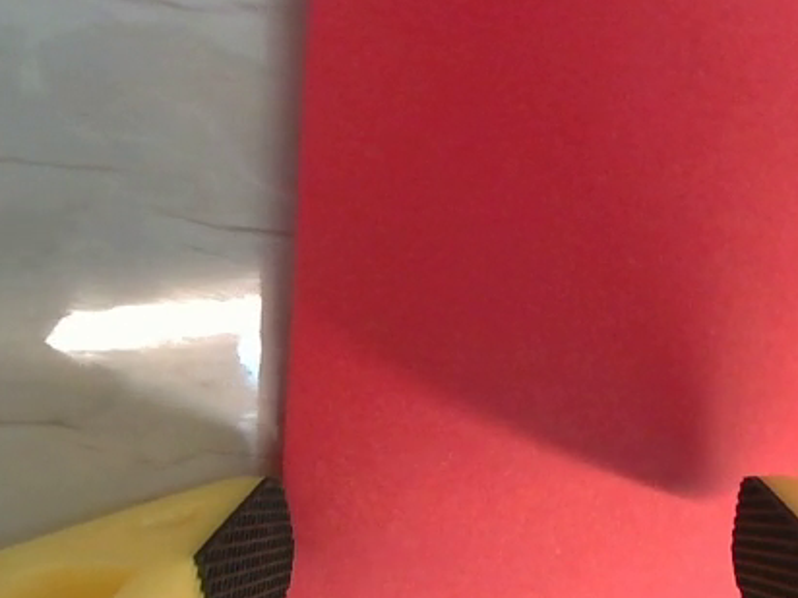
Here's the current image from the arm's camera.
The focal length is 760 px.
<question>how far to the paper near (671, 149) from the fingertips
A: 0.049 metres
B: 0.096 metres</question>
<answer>A</answer>
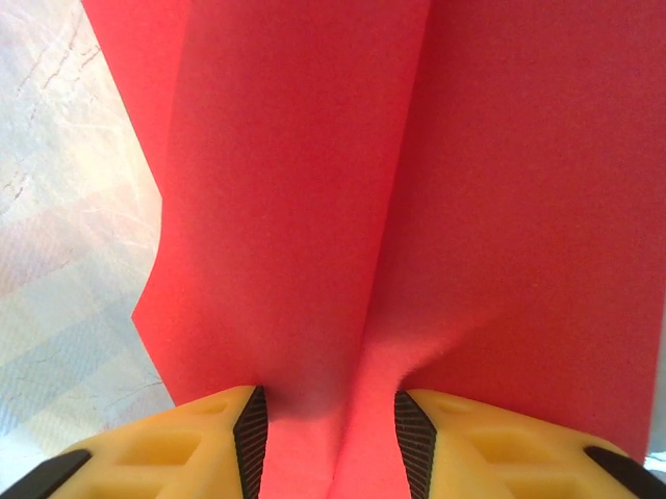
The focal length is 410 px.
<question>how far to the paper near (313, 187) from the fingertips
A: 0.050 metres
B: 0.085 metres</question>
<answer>A</answer>
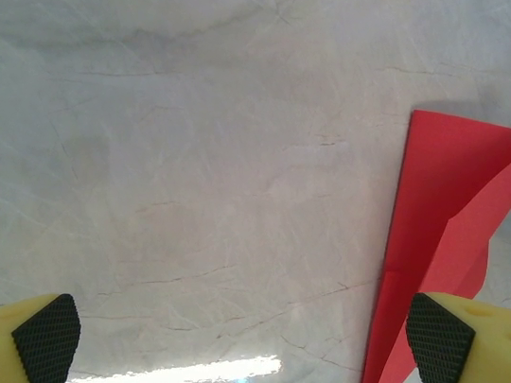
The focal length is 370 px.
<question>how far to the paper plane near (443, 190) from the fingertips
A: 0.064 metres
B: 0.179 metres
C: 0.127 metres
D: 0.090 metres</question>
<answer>B</answer>
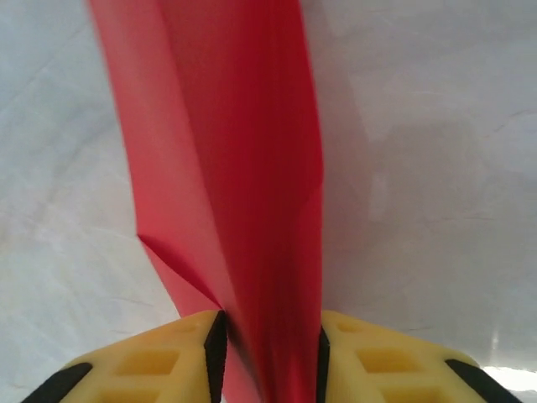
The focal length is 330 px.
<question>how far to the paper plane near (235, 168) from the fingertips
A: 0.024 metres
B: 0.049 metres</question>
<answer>B</answer>
